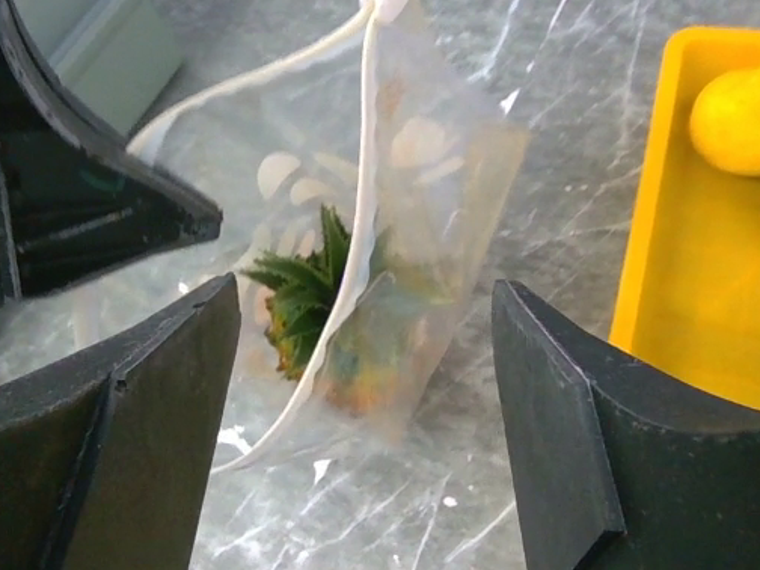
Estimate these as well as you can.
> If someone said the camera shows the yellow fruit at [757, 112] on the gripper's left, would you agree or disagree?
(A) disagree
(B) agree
(A)
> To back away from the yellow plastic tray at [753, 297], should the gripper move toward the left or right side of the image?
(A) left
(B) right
(A)
